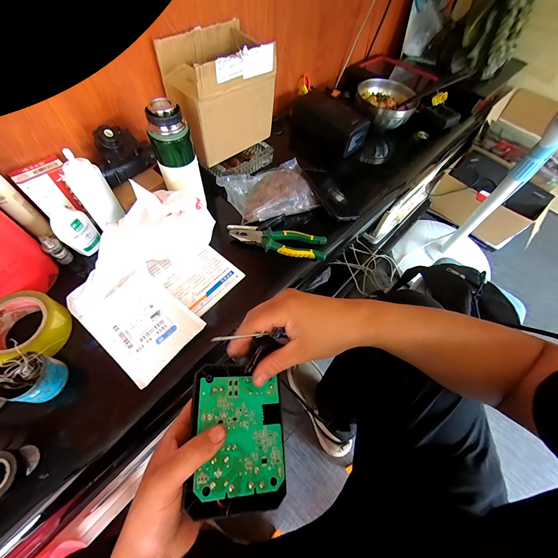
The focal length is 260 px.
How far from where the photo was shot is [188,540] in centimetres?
23.3

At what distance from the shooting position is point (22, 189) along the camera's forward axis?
0.400 metres

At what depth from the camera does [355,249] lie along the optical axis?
926mm

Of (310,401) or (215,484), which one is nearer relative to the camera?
(215,484)

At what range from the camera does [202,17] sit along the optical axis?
484 millimetres

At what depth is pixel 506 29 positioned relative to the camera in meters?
0.804

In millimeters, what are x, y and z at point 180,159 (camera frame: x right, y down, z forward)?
(-162, -196, 424)

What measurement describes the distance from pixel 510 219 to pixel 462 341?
983mm

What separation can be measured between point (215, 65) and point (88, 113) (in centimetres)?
23.1

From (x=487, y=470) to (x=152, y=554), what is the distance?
0.383 m

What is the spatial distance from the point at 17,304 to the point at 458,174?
134.6cm

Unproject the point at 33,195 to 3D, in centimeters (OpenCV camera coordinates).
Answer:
(-39.2, -13.3, 41.1)

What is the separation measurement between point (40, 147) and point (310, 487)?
908 millimetres

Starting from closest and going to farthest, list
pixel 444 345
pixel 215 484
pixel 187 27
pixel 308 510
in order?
1. pixel 215 484
2. pixel 444 345
3. pixel 187 27
4. pixel 308 510

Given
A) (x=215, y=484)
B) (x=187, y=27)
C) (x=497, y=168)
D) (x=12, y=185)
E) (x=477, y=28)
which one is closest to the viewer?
(x=215, y=484)

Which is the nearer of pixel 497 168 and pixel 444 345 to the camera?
pixel 444 345

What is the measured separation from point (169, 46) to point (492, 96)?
1.074 metres

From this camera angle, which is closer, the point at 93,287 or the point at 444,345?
the point at 444,345

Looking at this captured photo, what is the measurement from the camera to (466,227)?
3.236 feet

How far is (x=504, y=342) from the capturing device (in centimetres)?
27.2

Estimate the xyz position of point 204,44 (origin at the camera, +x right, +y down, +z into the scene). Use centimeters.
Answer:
(-14.1, -44.5, 49.0)

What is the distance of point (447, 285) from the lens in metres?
0.630

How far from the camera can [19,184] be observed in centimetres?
39.7
